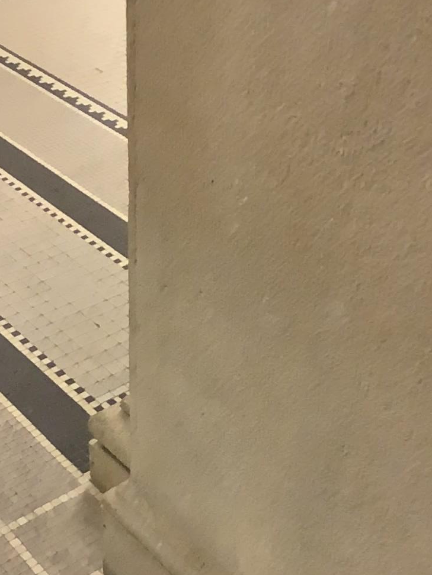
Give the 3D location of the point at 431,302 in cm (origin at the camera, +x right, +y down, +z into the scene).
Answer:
(21, 2, 92)

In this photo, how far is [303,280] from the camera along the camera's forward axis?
1.05 m

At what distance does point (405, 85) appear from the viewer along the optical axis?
86 centimetres

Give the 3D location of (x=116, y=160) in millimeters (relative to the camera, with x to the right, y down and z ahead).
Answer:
(-328, -415, 3126)

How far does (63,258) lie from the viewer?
8.67 feet

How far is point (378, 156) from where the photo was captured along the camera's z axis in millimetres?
908

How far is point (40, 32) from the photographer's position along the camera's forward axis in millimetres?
4135

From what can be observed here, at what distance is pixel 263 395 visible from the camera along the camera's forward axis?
46.8 inches

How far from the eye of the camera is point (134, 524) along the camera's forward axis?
5.14 ft

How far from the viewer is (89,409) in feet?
6.69

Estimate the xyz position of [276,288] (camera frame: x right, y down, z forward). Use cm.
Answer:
(7, 0, 110)

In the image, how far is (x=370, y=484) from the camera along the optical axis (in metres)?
1.08
